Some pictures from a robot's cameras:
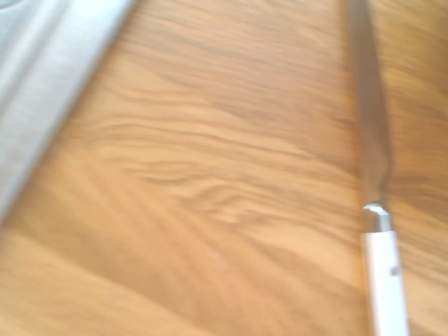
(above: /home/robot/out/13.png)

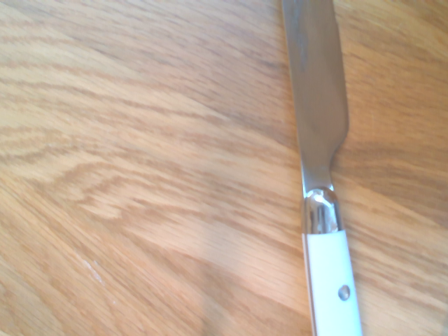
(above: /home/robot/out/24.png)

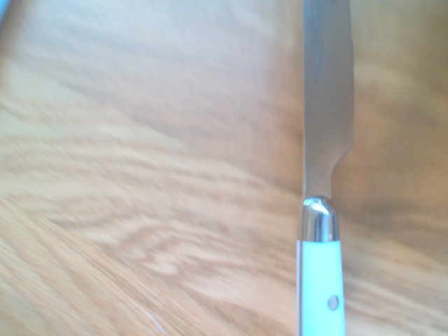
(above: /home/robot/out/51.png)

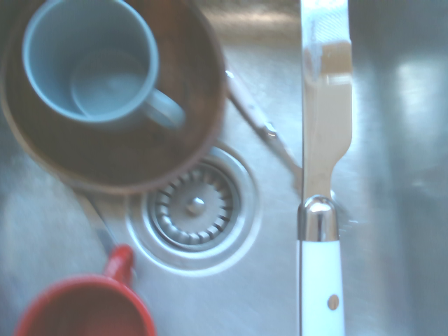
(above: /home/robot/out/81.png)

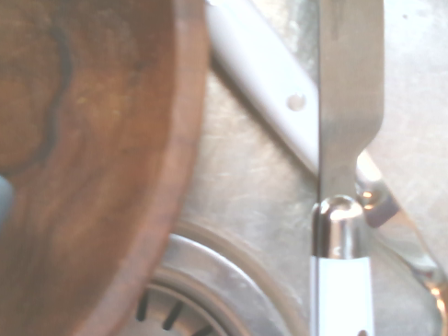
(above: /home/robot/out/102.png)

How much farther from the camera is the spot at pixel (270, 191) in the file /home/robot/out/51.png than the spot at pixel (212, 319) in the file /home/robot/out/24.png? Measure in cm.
2.2 cm.
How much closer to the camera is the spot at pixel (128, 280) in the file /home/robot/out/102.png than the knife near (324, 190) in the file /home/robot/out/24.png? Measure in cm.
4.1 cm.
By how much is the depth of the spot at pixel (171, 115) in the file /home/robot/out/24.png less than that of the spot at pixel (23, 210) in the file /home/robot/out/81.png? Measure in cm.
21.9 cm.
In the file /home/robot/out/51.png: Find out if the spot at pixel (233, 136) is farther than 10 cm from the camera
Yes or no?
Yes.
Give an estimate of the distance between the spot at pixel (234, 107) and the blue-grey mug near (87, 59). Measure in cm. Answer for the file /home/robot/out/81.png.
About 13.3 cm.
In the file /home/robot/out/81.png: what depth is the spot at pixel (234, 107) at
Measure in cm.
About 39.0 cm.
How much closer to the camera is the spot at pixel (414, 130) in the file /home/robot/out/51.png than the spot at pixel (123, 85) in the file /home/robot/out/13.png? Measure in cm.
5.1 cm.
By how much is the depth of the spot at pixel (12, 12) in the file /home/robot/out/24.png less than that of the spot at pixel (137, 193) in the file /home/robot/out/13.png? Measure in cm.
6.9 cm.
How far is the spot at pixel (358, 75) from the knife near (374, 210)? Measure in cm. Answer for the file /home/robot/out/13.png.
About 6.9 cm.
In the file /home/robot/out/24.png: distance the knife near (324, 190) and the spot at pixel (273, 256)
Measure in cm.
About 2.8 cm.
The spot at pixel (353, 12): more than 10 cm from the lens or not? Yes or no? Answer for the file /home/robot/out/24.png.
Yes.
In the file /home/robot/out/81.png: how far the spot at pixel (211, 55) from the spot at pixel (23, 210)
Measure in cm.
About 20.5 cm.
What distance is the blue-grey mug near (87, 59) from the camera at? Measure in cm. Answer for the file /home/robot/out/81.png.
About 36.2 cm.
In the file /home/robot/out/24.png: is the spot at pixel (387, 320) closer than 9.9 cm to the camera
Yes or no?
No.
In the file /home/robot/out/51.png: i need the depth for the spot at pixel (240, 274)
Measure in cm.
About 16.7 cm.
